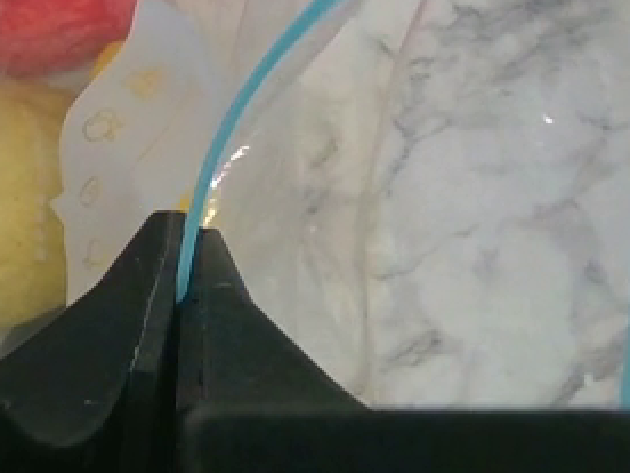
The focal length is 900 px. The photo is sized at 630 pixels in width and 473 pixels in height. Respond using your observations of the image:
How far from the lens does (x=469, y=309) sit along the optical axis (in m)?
0.41

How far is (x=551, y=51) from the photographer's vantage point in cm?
40.6

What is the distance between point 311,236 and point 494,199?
0.293 feet

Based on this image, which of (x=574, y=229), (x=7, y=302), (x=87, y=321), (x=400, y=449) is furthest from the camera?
(x=574, y=229)

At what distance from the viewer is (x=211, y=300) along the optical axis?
0.347ft

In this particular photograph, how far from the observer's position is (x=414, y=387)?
1.326 ft

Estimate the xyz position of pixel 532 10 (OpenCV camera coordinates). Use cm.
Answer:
(9.6, -10.0, 39.9)

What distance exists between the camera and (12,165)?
0.864 ft

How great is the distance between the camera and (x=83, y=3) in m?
0.26

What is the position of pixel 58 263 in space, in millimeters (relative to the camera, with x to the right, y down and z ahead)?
(-79, 8, 271)

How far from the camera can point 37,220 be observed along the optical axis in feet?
0.87

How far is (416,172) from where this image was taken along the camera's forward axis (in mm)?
387

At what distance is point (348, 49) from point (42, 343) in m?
0.29

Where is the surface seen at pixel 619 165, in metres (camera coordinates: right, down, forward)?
(0.141, -0.034, 0.433)

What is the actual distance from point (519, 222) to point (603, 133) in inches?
2.38

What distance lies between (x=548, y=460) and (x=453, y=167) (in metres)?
0.37

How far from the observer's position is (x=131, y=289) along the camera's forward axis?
0.355 feet

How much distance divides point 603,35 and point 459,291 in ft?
0.44

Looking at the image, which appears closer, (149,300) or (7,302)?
(149,300)

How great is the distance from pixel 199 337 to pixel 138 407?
0.02 metres

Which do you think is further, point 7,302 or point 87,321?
point 7,302

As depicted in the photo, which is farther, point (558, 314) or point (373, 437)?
point (558, 314)

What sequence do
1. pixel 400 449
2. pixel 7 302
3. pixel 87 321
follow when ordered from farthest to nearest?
pixel 7 302 > pixel 87 321 > pixel 400 449
